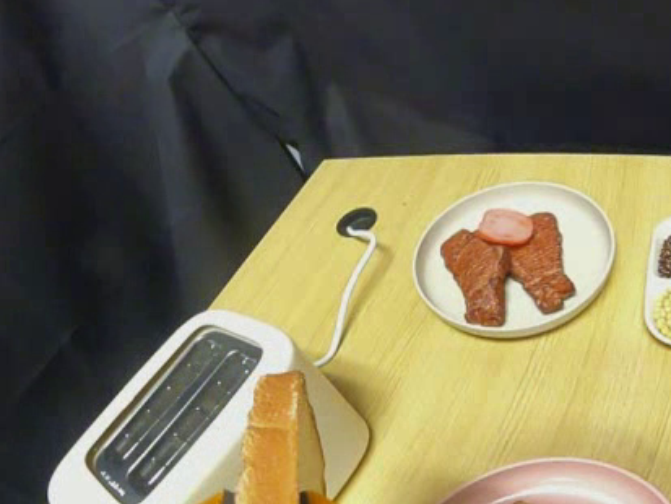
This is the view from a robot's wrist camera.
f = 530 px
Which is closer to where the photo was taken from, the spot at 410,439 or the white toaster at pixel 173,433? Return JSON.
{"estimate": "white toaster at pixel 173,433"}
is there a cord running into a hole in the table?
Yes, a white cord runs into a black-rimmed hole in the tabletop.
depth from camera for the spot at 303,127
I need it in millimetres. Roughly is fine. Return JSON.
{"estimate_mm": 1130}
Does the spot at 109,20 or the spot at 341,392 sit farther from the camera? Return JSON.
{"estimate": "spot at 109,20"}
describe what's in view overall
A light wood table stands in front of a dark cloth backdrop, with a white toaster on the left and a slice of bread held up near the bottom of the view. A white plate holds two brown meat-like pieces and a round pinkish-red slice. Part of a pink dish shows at the bottom right, and a white tray is cut off at the right edge.
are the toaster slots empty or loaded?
The toaster slots look empty.
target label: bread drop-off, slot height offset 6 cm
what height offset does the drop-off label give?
6 cm
